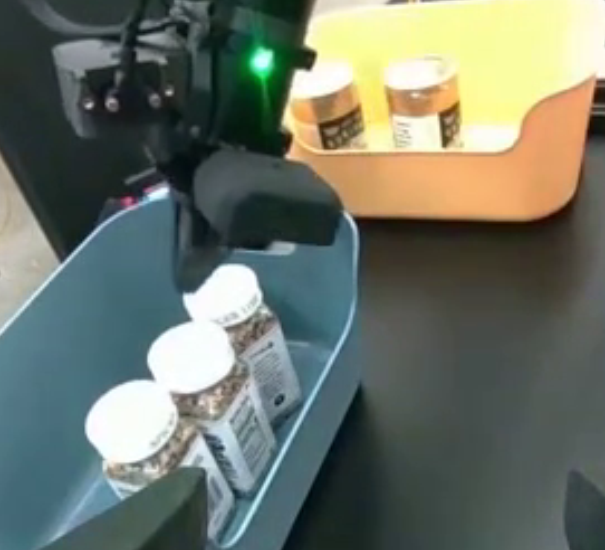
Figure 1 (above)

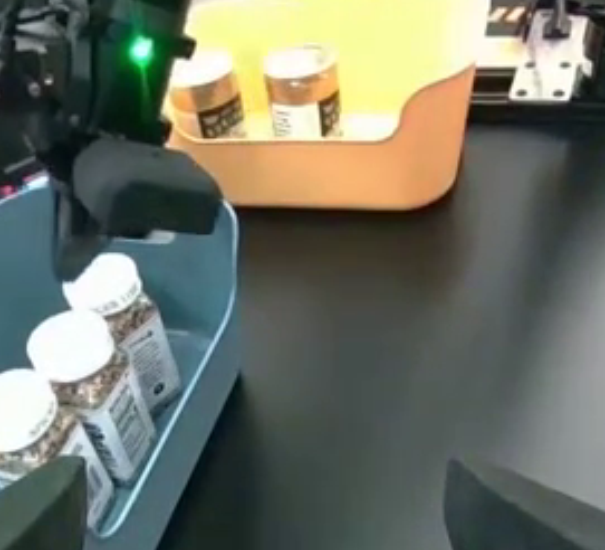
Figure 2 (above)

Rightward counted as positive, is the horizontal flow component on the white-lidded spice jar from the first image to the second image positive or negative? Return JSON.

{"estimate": "negative"}

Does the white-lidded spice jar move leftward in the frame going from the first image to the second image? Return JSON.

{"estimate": "yes"}

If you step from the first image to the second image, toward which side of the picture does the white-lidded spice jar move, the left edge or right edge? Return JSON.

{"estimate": "left edge"}

